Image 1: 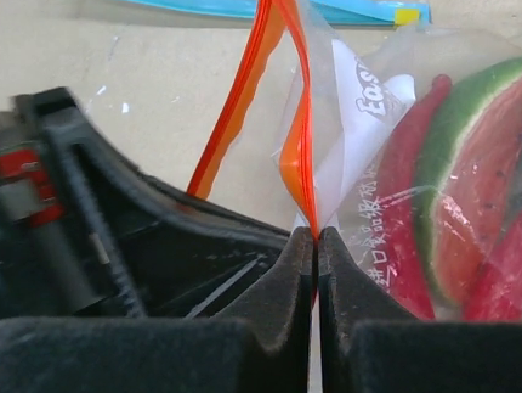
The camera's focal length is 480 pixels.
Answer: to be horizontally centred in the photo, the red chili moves left.
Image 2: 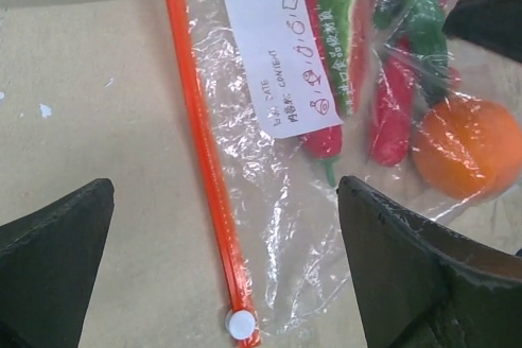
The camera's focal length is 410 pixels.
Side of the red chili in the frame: right.
